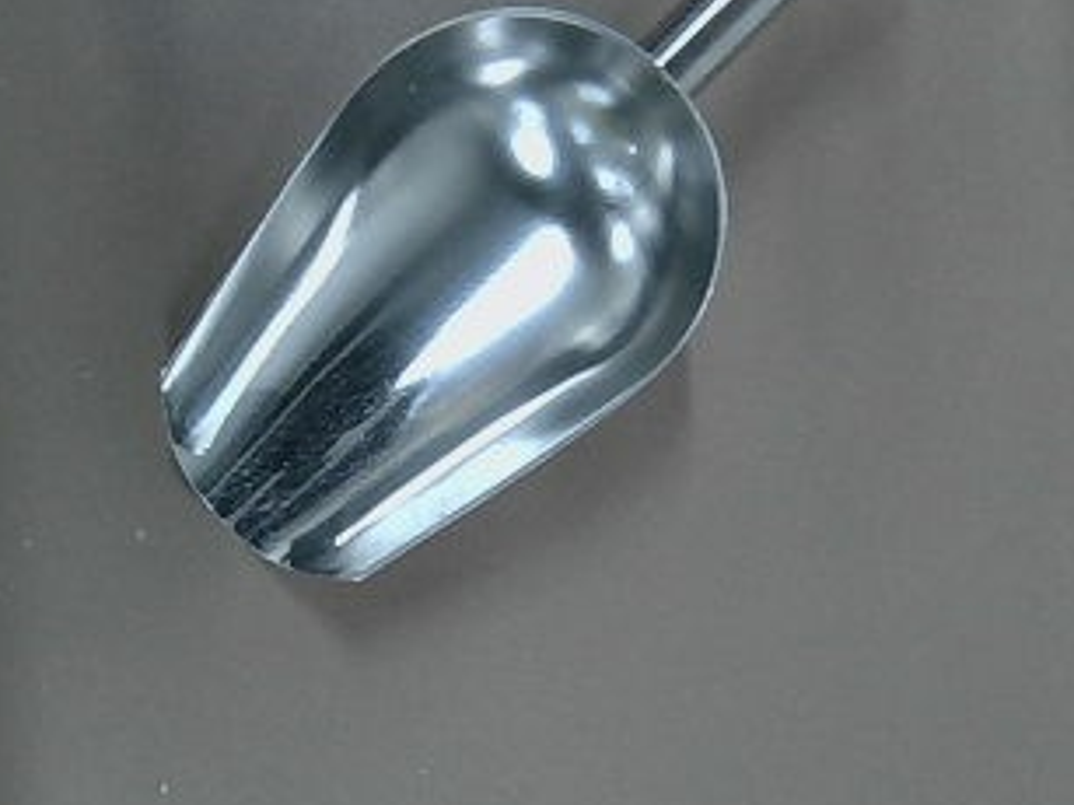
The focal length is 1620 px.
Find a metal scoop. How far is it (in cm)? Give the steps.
Location: (484, 253)
Edge pixels: (450, 24), (719, 264)
Apparent size = sqrt((719 - 450)**2 + (264 - 24)**2) = 361 px
Actual size ~ 8.3 cm
Depth = focal length * actual size / apparent size = 1620 * 8.3 / 361 = 37.2 cm
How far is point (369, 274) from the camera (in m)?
0.381
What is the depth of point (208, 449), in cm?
39.0
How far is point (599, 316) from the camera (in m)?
0.379
